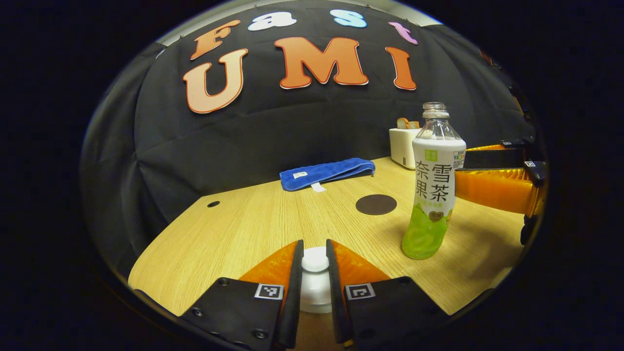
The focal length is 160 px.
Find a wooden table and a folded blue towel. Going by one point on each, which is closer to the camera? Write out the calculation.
Wooden table: at (243, 229), depth ≈ 33.2 cm
Folded blue towel: at (325, 172), depth ≈ 59.0 cm
Comparison: 33.2 < 59.0
Closer: wooden table
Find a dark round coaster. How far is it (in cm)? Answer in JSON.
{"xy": [376, 204], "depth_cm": 34.2}
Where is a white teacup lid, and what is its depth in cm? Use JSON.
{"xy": [315, 287], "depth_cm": 8.2}
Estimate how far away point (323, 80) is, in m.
0.510
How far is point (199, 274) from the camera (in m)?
0.169
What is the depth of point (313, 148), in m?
0.643
